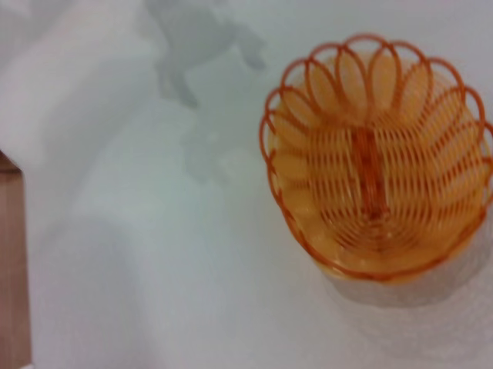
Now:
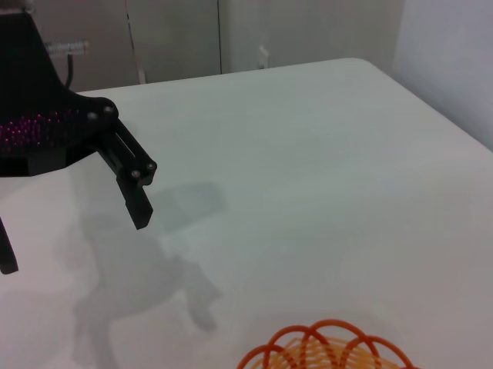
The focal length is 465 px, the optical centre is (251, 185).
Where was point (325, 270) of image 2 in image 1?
[357, 14]
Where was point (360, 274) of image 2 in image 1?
[389, 13]
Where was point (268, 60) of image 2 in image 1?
out of view
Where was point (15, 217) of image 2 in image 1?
[88, 7]
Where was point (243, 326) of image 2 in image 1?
[288, 63]
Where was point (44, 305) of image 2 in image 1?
[129, 66]
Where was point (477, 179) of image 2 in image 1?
out of view
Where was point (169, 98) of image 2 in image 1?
out of view
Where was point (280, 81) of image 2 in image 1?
out of view
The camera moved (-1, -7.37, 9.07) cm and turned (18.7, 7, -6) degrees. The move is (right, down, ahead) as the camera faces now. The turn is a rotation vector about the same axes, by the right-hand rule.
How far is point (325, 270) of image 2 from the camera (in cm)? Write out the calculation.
Match in image 1: (357, 14)
Lens distortion: small
Corrected for the turn = (357, 14) rotated by (-18.7, -7, 6) degrees = (302, 183)
Shift in y = 183 - 270 = -87 px
Pixels from centre = 183 - 185 = -2 px
Depth = (focal length * move down - pixels from centre * move ahead) / shift = (465 * (-7.37) - (-2) * 9.07) / (-87) = (-3427.05 - (-18.14)) / (-87) = -3408.91 / (-87) = 39.2 cm
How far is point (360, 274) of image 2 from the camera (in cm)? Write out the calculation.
Match in image 1: (389, 13)
Lens distortion: small
Corrected for the turn = (389, 13) rotated by (-18.7, -7, 6) degrees = (331, 185)
Shift in y = 185 - 274 = -89 px
Pixels from centre = 185 - 185 = 0 px
Depth = (focal length * move down - pixels from centre * move ahead) / shift = (465 * (-7.37) - 0 * 9.07) / (-89) = (-3427.05 - 0) / (-89) = -3427.05 / (-89) = 38.5 cm
